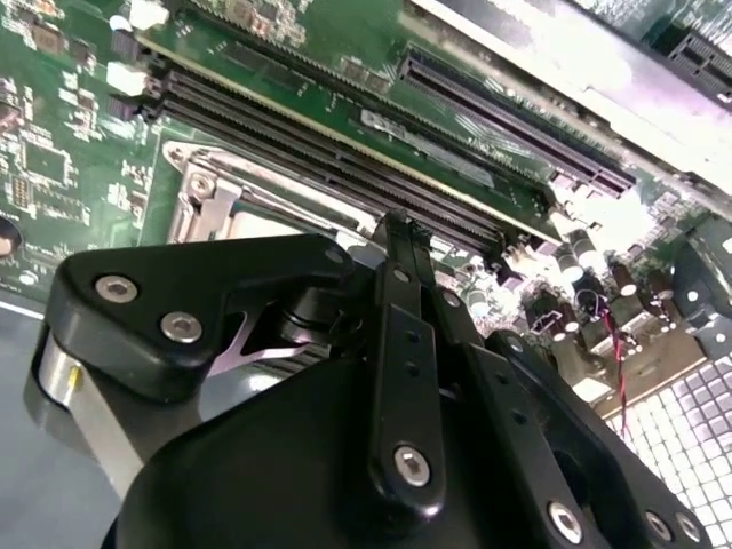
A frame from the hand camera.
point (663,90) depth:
7.5 centimeters.
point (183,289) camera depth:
7.9 centimeters.
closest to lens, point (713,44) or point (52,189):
Point (713,44).
